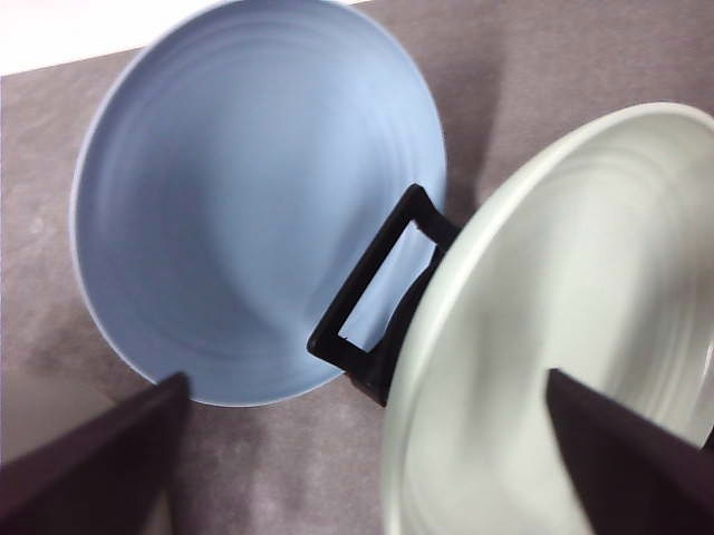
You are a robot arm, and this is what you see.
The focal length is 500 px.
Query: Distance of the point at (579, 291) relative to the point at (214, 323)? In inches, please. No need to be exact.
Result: 7 inches
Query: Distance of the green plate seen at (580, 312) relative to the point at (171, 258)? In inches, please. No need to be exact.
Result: 7 inches
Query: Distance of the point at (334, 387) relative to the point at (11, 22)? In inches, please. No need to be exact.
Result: 21 inches
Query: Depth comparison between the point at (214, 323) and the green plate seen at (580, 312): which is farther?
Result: the point at (214, 323)
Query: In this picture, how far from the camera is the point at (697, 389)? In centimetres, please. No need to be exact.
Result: 22 centimetres
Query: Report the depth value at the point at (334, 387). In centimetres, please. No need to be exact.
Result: 32 centimetres
